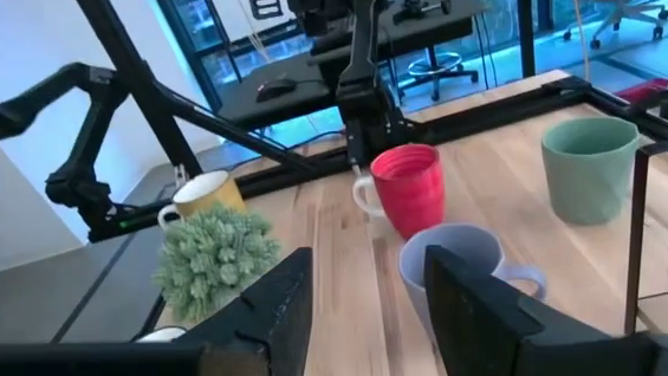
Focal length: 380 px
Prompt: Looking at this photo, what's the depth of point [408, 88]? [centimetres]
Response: 347.9 centimetres

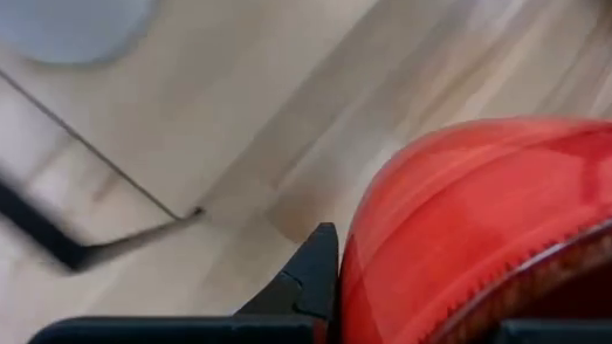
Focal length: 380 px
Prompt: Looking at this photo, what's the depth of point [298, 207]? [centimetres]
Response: 29.1 centimetres

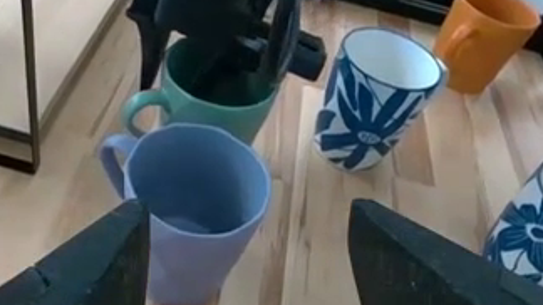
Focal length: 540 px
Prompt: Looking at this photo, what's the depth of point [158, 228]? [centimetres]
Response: 29.6 centimetres

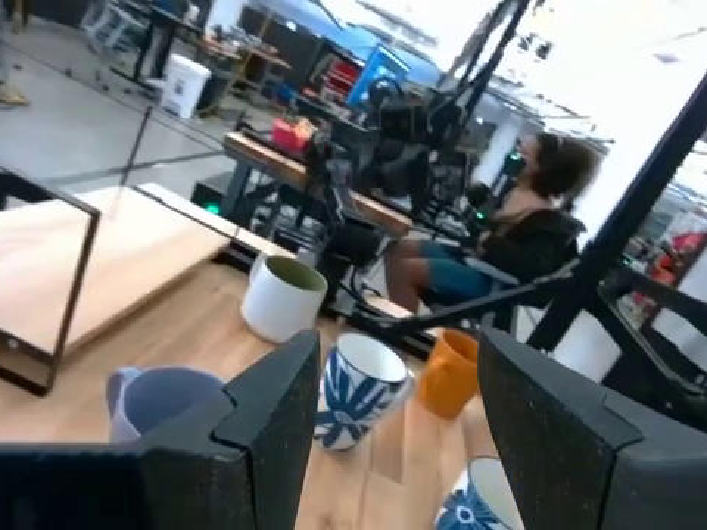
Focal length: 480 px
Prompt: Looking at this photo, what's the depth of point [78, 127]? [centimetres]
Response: 382.6 centimetres

